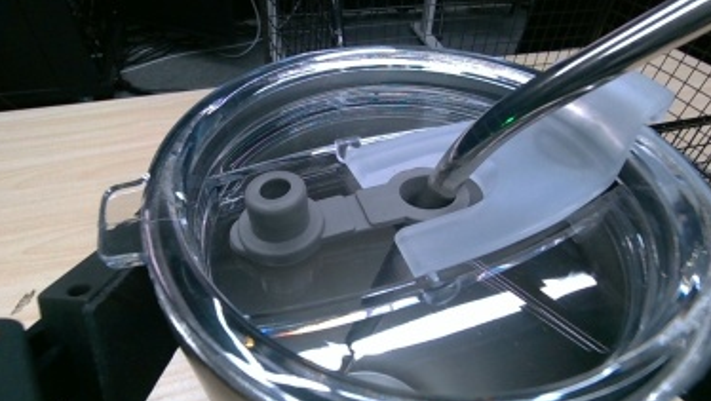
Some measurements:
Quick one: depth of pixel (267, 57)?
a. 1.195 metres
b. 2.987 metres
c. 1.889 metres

c

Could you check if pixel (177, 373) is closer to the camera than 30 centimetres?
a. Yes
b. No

a

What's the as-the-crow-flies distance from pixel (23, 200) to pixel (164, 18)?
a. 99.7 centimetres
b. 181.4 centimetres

b

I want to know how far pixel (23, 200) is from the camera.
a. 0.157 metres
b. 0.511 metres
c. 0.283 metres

c

